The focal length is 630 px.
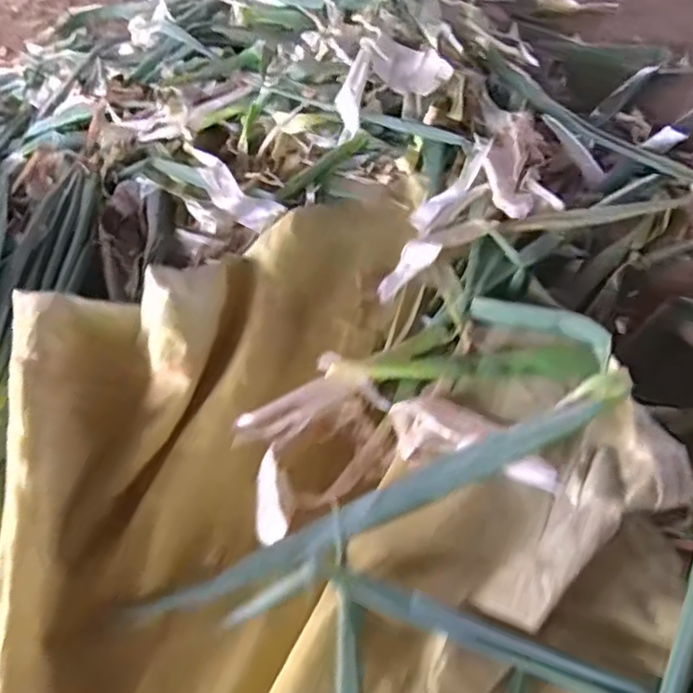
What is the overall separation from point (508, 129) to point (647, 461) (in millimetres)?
557

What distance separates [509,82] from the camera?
1027 mm

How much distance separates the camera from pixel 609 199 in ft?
2.811

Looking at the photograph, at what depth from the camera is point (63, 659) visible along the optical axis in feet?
1.758

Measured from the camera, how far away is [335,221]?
79.1 centimetres

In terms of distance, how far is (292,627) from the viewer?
535 mm

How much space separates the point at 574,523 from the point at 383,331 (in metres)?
0.326

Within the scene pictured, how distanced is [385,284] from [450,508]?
334 millimetres

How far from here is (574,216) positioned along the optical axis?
2.693ft

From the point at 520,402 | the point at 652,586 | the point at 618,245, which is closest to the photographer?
the point at 652,586

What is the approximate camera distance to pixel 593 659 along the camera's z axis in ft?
1.698

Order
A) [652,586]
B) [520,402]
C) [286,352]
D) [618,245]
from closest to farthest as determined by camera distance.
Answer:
[652,586] → [520,402] → [286,352] → [618,245]

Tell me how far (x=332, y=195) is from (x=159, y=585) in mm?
625

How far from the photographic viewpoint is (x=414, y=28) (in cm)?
106.0

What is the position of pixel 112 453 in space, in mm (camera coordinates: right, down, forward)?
(-250, 114, 676)

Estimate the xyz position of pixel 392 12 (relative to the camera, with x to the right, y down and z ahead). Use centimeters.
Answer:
(7.7, -56.0, 107.1)

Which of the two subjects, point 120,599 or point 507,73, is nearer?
point 120,599

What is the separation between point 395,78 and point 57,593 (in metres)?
0.849

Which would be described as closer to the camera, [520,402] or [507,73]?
[520,402]

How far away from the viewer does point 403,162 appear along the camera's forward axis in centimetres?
96.1

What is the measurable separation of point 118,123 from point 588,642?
101.5 cm

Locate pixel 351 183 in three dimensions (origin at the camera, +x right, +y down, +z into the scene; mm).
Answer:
(8, -253, 986)

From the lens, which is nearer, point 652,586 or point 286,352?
point 652,586
